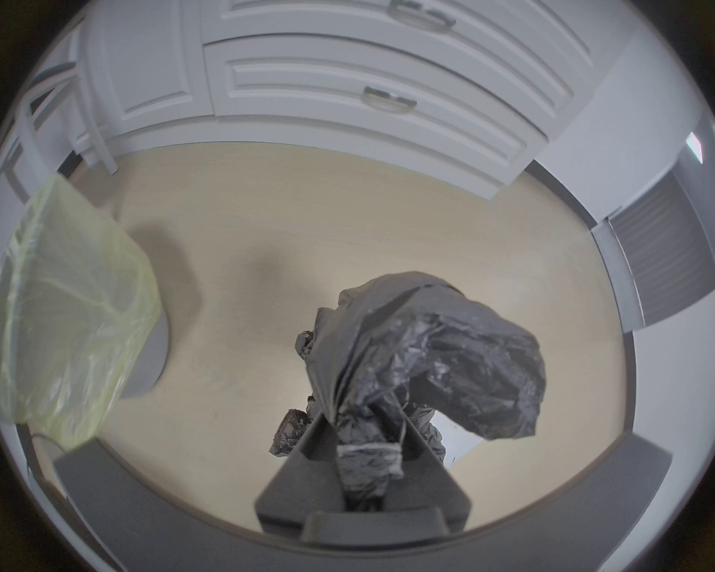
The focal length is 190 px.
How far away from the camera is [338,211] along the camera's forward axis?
14.06 inches

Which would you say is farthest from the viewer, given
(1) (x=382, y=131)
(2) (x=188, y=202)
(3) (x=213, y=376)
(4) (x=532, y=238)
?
(4) (x=532, y=238)

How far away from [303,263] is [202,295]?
0.17 meters

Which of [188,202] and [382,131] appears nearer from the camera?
[188,202]

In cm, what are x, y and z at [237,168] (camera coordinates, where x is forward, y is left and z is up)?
(35.0, 27.1, 26.6)

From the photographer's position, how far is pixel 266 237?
305 mm

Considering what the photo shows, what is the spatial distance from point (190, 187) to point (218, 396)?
0.42 meters

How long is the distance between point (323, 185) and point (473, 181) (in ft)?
1.38

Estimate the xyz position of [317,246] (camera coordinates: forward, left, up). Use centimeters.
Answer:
(31.9, 6.8, 6.8)

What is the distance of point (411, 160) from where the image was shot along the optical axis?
0.44 metres

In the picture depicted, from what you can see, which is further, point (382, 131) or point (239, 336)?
point (382, 131)

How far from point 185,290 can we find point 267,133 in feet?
1.34

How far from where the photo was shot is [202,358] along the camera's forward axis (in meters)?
0.22

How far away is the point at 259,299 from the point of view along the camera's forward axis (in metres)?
0.27

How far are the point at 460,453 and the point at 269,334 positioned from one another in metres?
0.36

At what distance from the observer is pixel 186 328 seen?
0.22 m

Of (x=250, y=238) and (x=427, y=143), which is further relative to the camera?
(x=427, y=143)

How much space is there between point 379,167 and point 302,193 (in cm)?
21.7

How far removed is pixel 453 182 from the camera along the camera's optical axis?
478 mm

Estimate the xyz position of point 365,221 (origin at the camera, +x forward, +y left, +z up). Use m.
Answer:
(0.362, -0.015, 0.127)

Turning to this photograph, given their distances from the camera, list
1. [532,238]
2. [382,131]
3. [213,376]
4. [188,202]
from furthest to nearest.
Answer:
[532,238], [382,131], [188,202], [213,376]

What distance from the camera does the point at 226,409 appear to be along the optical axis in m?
0.20

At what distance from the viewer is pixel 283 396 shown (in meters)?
0.23
